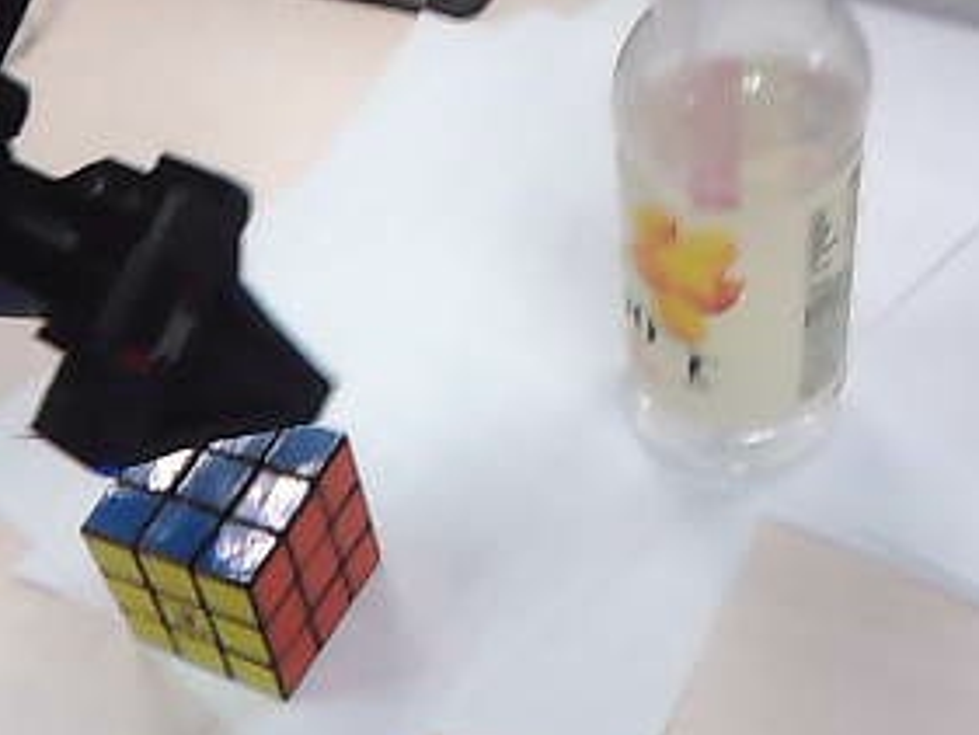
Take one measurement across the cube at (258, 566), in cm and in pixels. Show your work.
Actual size ≈ 7.6 cm
Endpoints: (121, 605), (372, 535)
Size in the image = √((372 − 121)² + (605 − 535)²) = 261 px
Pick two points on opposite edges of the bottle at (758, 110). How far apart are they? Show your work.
Actual size ≈ 6.1 cm
Endpoints: (613, 98), (863, 120)
Size in the image = √((863 − 613)² + (120 − 98)²) = 251 px
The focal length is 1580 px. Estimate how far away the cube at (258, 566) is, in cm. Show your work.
Depth = focal length × actual size / size in the image = 1580 × 7.6 / 261 = 46.0 cm
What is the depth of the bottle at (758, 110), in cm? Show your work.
Depth = focal length × actual size / size in the image = 1580 × 6.1 / 251 = 38.4 cm
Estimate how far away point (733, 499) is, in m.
0.48
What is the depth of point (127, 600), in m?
0.46
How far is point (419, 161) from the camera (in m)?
0.60
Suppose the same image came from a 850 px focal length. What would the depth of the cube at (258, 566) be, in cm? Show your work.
Depth = focal length × actual size / size in the image = 850 × 7.6 / 261 = 24.8 cm
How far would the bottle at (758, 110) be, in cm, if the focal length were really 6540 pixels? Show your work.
Depth = focal length × actual size / size in the image = 6540 × 6.1 / 251 = 158.9 cm
